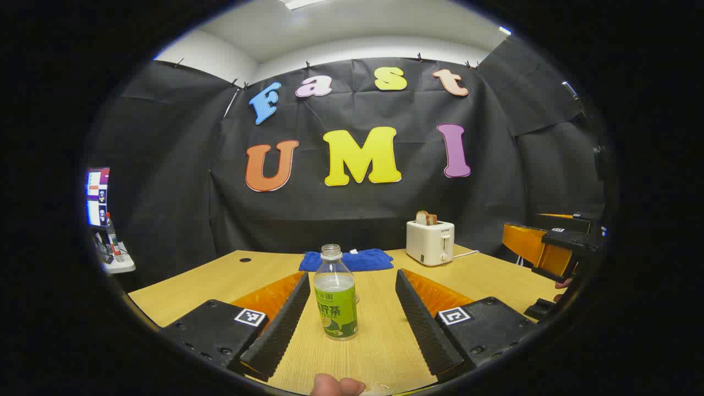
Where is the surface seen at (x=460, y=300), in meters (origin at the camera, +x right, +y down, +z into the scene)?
(0.071, 0.075, 0.079)

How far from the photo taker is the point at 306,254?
664 millimetres

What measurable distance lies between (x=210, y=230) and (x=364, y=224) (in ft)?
2.616

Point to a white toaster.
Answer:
(430, 242)

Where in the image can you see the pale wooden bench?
(495, 275)

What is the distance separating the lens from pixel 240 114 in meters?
0.812

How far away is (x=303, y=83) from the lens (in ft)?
2.637

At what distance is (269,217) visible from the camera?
2.366ft

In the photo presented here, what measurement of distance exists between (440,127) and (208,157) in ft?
4.110

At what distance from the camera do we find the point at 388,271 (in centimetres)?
50.3

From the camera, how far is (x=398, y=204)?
72.0 cm

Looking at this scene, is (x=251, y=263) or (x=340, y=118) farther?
(x=340, y=118)

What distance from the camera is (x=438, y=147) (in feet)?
2.337

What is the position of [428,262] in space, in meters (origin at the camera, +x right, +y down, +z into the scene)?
(0.246, 0.228, 0.491)

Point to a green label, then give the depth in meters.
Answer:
[335, 294], 0.182 meters

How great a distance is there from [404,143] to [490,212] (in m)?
0.548

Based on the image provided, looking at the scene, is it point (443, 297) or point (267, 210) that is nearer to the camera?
point (443, 297)

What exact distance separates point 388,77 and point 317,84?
0.423 metres

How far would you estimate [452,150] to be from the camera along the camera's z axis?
0.702 meters

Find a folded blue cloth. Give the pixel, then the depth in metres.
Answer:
[347, 259], 0.595 metres
